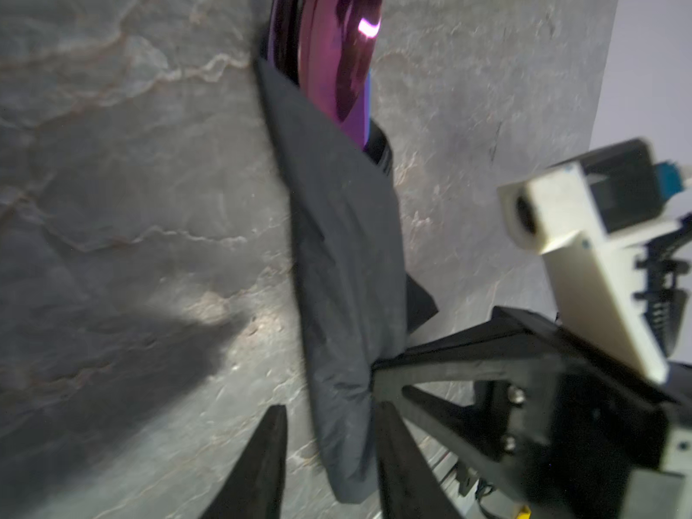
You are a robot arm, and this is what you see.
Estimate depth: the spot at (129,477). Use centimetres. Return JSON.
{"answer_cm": 9.3}
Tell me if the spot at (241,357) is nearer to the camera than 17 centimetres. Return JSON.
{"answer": true}
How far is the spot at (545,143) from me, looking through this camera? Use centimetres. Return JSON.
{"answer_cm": 32.4}
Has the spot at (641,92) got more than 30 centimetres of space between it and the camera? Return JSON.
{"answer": true}
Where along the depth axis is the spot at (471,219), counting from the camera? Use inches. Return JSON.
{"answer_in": 9.2}
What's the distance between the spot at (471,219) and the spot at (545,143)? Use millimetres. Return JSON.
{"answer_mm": 169}
